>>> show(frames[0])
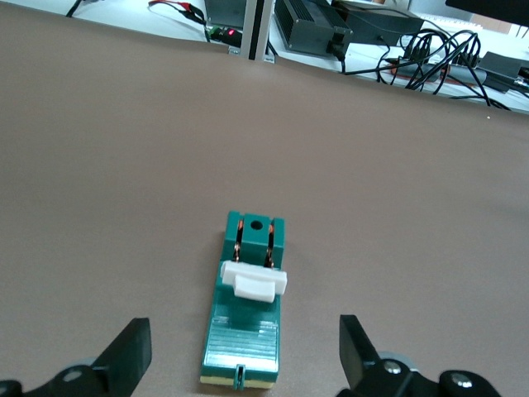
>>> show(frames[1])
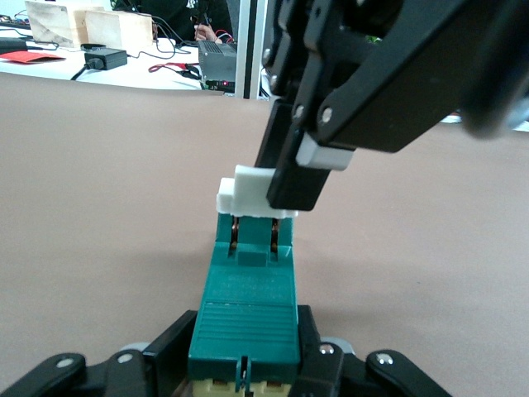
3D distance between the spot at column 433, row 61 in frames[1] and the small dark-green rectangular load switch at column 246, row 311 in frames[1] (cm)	10.7
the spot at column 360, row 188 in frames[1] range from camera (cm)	31.3
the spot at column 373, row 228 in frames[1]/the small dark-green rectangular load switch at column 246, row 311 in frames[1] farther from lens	spot at column 373, row 228 in frames[1]
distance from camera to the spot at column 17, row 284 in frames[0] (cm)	20.7
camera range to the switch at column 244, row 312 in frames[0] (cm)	18.9
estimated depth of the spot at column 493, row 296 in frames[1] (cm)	20.2
